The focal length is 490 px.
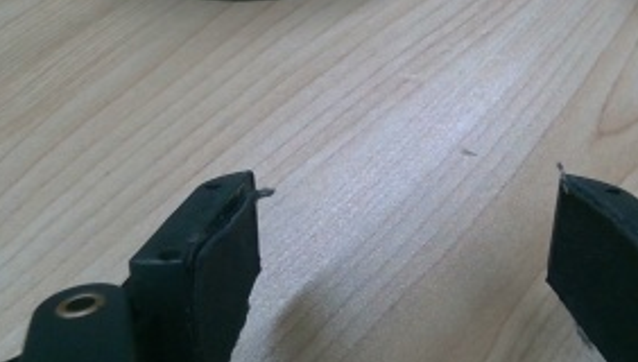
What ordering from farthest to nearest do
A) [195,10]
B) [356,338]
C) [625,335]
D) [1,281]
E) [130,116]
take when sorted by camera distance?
[195,10], [130,116], [1,281], [356,338], [625,335]

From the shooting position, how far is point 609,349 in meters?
0.074

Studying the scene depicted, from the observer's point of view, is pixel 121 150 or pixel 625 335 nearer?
pixel 625 335

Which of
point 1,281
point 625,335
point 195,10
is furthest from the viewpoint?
point 195,10

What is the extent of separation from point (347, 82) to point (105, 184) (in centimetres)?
7.6

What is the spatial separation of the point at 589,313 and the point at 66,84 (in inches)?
6.44

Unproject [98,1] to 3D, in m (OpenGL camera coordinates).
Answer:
(-0.081, 0.066, -0.186)

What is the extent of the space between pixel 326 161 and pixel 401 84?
0.111 ft

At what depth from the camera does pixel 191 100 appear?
15.5cm

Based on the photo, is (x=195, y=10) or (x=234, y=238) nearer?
(x=234, y=238)

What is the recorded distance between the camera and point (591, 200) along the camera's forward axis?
79 millimetres

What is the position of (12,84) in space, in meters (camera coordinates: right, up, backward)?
(-0.101, 0.032, -0.170)

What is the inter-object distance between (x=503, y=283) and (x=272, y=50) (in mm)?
101

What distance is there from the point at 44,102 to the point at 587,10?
17.6 cm

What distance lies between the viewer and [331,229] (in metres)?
0.125

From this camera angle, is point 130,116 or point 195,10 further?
point 195,10

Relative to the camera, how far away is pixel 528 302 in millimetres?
108

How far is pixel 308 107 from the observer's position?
0.480 ft

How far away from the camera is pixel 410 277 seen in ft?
0.380

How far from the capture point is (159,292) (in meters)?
0.069

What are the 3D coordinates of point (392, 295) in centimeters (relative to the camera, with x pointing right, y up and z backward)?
(1.7, -2.7, -11.4)

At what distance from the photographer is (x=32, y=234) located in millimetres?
138

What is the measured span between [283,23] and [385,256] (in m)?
0.090
